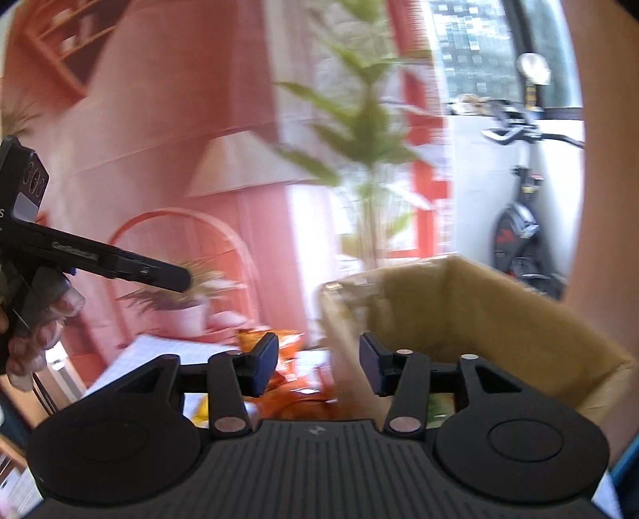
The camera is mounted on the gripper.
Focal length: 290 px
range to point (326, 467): 4 cm
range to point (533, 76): 100 cm
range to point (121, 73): 45 cm
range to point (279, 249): 66 cm
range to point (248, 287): 68 cm
